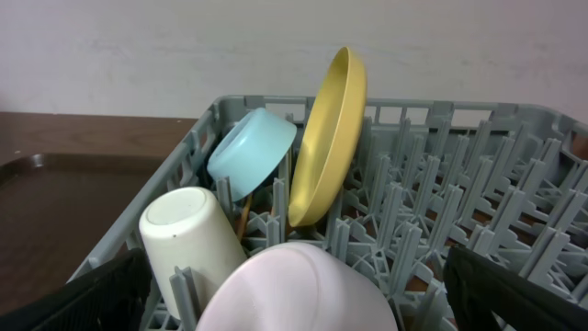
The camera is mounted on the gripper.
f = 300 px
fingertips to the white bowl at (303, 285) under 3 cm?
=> No.
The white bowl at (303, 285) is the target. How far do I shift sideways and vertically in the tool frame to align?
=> Right: 0.6 cm, down: 5.1 cm.
